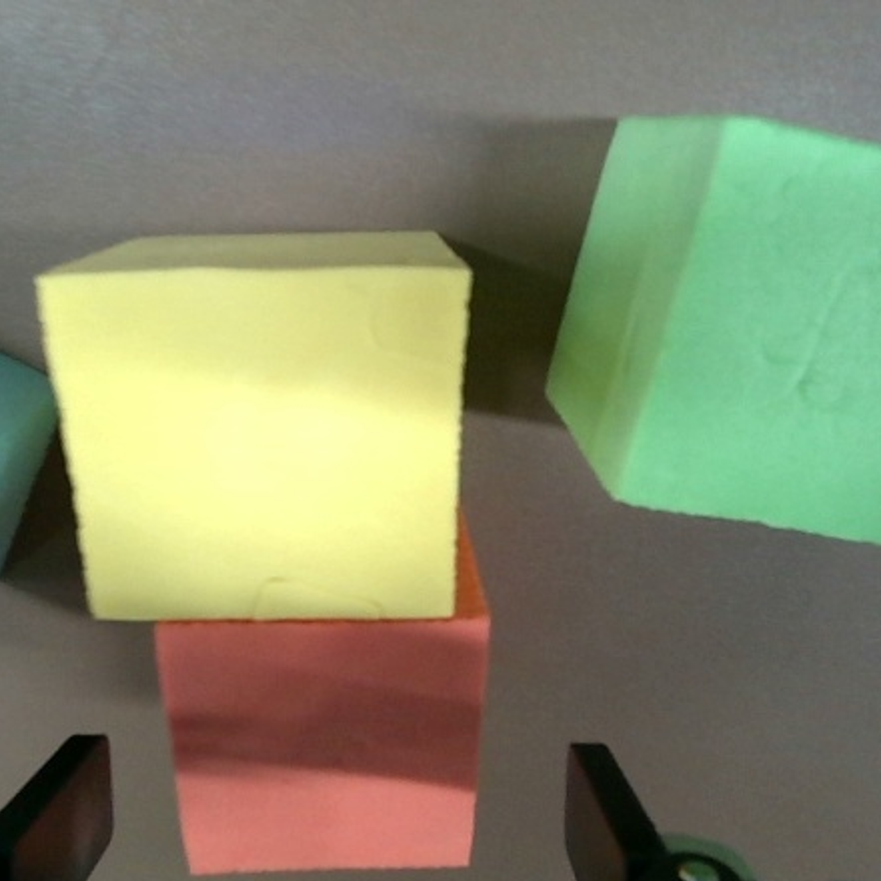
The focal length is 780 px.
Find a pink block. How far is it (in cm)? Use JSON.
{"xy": [327, 735], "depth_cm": 14.7}
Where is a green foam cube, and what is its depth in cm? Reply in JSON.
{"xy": [789, 345], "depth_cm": 11.9}
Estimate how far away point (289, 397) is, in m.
0.121
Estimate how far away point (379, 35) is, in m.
0.153
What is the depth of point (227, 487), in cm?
12.7
